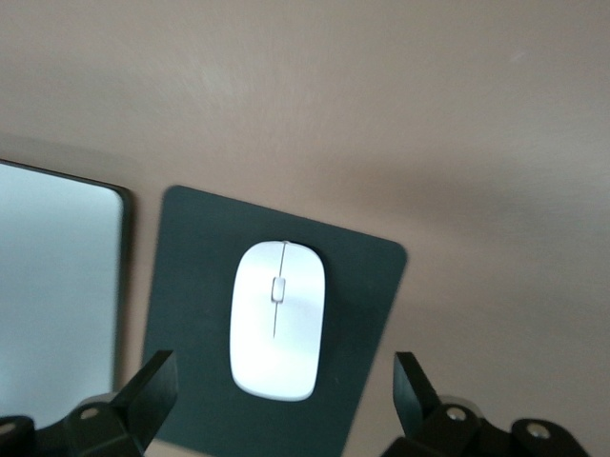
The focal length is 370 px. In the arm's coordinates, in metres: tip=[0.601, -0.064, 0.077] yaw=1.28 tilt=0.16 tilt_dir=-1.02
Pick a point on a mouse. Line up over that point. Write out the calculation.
Mouse: at (276, 319)
Where the gripper would land: (302, 313)
Offset right in the picture ≈ -0.015 m
Offset up in the picture ≈ -0.005 m
Picture right, in the arm's axes = (cos(yaw), sin(yaw)) = (cos(1.28), sin(1.28)) = (0.287, 0.958)
Picture up, in the arm's axes = (-sin(yaw), cos(yaw)) = (-0.958, 0.287)
Move = offset right × picture right + offset up × picture up = -0.015 × (0.287, 0.958) + (-0.005) × (-0.958, 0.287) = (0.000, -0.016) m
New position = tip + move = (0.601, -0.064) + (0.000, -0.016) = (0.601, -0.080) m
Length of the move = √(0.000² + (-0.016)²) = 0.016 m
Lined up before the move (within 0.02 m)? 0.016 < 0.02, so yes
